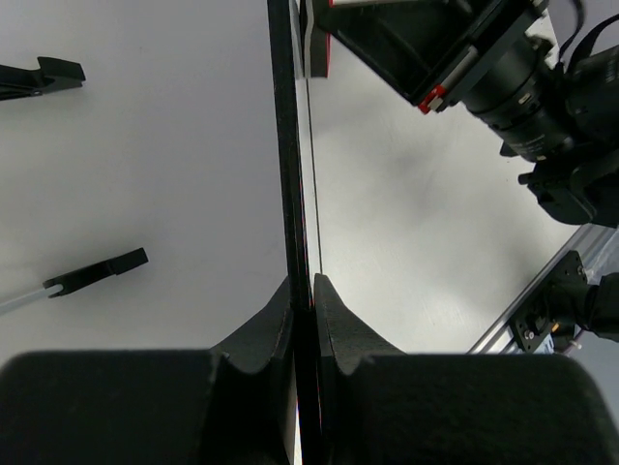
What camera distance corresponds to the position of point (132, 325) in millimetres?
317

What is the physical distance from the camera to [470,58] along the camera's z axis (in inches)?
9.59

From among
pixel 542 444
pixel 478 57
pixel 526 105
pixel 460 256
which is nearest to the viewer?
pixel 542 444

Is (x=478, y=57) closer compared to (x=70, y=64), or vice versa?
(x=478, y=57)

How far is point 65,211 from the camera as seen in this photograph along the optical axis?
0.29 metres

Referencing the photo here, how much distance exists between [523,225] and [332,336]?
57.7 centimetres

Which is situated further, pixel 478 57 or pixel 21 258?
pixel 21 258

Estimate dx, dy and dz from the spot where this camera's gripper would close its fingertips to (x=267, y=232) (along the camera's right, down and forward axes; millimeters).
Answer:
(-42, -22, 224)

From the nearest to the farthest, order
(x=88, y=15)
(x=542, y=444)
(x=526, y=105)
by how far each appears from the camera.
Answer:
1. (x=542, y=444)
2. (x=526, y=105)
3. (x=88, y=15)

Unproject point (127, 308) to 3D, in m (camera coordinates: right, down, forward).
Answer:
(-0.154, 0.059, 0.315)

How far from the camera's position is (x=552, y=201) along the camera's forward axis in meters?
0.31

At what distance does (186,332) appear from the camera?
13.34 inches

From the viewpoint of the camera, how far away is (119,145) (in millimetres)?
310

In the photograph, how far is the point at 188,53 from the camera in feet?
1.10

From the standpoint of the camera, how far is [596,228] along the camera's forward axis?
2.227ft

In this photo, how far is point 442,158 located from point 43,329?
45.4cm

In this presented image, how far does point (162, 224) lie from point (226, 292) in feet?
0.28

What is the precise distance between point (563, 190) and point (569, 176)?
0.01 metres

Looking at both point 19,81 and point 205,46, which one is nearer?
point 19,81

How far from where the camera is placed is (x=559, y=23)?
63.5 centimetres

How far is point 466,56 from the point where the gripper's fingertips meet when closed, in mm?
193

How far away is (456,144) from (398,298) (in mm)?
215

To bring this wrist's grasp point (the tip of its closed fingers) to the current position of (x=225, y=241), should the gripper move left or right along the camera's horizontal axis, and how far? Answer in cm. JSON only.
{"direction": "left", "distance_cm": 7.8}

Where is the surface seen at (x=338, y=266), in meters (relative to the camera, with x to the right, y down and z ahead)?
(0.030, 0.031, 0.413)

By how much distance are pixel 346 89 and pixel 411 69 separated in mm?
164

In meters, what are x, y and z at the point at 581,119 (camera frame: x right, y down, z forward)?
(0.190, -0.084, 0.265)

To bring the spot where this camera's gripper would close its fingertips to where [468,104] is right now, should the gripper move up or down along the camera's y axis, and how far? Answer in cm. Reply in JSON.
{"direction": "up", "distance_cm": 11.6}
